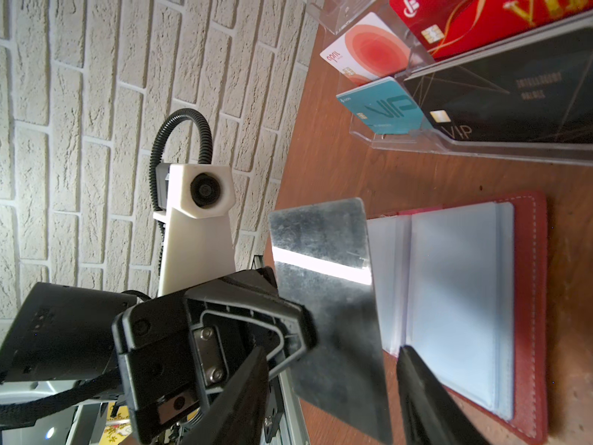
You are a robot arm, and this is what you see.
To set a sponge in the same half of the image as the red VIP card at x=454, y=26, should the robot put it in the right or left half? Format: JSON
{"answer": "right"}

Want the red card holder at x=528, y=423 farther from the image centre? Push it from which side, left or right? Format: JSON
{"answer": "left"}

